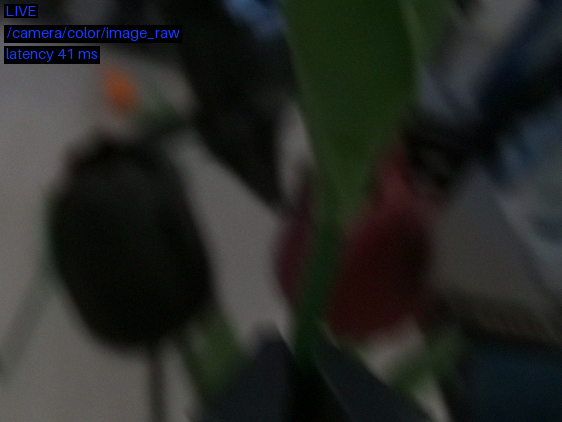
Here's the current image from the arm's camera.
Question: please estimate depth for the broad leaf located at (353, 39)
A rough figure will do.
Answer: about 8 cm

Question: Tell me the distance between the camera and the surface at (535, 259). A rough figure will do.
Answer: about 259 cm

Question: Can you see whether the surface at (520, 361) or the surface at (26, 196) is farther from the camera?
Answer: the surface at (520, 361)

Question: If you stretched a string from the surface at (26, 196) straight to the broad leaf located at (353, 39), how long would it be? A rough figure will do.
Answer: about 53 cm

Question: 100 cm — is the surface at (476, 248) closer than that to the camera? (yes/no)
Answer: no

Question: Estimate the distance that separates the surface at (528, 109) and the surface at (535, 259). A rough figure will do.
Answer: about 181 cm

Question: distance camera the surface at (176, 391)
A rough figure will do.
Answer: about 46 cm

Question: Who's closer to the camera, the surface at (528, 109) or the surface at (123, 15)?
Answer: the surface at (123, 15)

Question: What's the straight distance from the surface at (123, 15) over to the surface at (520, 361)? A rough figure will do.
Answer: about 79 cm

